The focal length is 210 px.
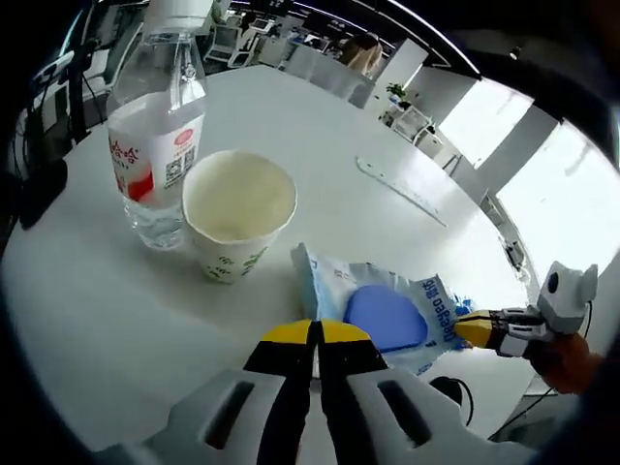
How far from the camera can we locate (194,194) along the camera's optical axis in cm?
10.7

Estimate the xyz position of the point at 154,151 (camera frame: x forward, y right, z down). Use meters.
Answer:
(0.067, -0.075, -0.037)

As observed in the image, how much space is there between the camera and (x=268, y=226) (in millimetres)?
141

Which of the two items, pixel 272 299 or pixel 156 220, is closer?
pixel 156 220

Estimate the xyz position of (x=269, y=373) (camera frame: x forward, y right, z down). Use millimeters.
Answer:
(59, -16, 51)

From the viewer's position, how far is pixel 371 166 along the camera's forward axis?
415 millimetres

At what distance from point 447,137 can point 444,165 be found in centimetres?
73.6

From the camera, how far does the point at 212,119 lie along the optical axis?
0.267 m

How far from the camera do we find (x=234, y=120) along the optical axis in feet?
0.952

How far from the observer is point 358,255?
0.239 metres

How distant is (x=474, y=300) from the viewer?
12.86 inches

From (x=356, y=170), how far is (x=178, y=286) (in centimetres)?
33.9

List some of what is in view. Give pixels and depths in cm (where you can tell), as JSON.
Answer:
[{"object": "white paper cup", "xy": [237, 213], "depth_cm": 15.6}, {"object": "clear ruler", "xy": [398, 191]}]

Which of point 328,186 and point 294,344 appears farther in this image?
point 328,186

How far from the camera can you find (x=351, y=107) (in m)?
0.721

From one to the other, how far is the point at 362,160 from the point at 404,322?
33.7 cm

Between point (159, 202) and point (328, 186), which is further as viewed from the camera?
point (328, 186)

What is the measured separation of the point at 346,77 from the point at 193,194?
3.293 ft
